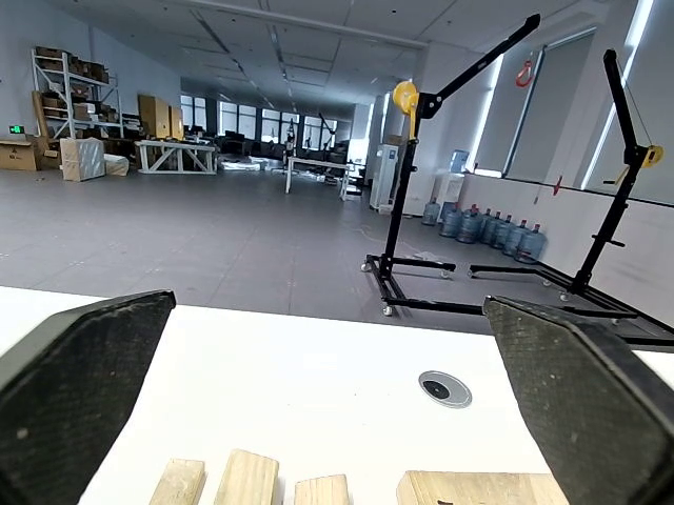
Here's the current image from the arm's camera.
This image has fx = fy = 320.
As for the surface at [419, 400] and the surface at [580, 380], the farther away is the surface at [419, 400].
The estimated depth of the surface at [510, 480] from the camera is 22.2 cm.
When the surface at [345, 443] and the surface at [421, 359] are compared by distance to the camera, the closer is the surface at [345, 443].
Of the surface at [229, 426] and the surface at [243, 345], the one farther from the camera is the surface at [243, 345].
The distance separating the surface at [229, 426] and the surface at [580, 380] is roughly 27.1 cm.
